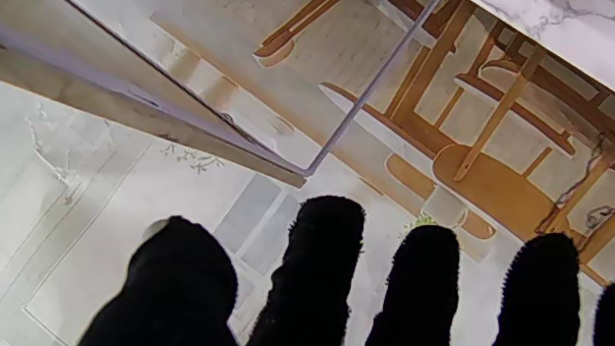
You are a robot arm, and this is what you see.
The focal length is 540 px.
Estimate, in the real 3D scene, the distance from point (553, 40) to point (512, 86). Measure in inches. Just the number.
9.4
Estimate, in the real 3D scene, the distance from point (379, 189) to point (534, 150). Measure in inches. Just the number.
7.0
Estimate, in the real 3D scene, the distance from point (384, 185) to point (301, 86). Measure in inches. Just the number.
6.0
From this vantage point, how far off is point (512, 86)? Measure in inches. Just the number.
23.2
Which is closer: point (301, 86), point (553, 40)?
point (553, 40)
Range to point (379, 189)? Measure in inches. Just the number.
24.2
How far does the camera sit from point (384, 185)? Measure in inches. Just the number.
24.1
